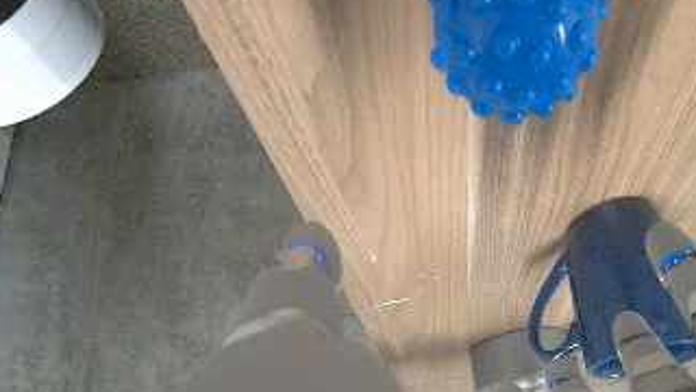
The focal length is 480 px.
From where this photo was taken, how far away is the point at (166, 214)? A rough figure will do. Tell me briefly.
It's roughly 1.26 meters from the lens.

How far would I have to move to get from the blue spiky stress ball located at (520, 11) to the point at (564, 112) in a straight line? A rough figure will do. Tell me briefly.
roughly 0.12 meters

How far away does the blue spiky stress ball located at (520, 11) sit from the point where this was shot? A rough figure will do. Tell me briefly.
The camera is 0.15 meters from the blue spiky stress ball located at (520, 11).

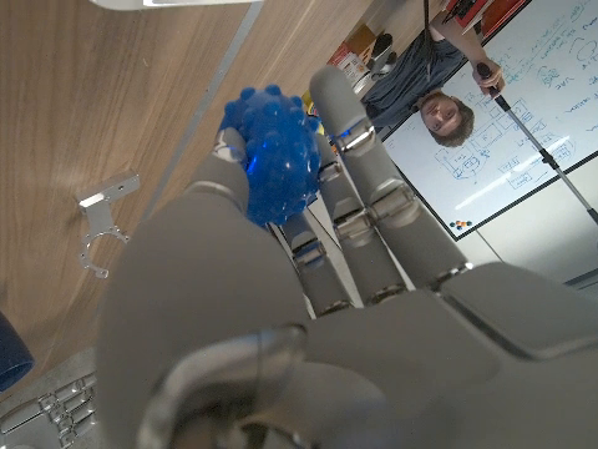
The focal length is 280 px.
From where this photo was taken, how far away is the point at (135, 59)? A rough figure will do. Tell me briefly.
It's roughly 0.23 meters from the lens.

How far would I have to move to get from the point at (493, 171) to the point at (19, 202) in a straight line? A rough figure will do. Tell me briefly.
roughly 2.10 meters

How far away does the point at (11, 292) sit from the point where this was shot? A rough figure will do. Tell me briefly.
The camera is 0.33 meters from the point at (11, 292).

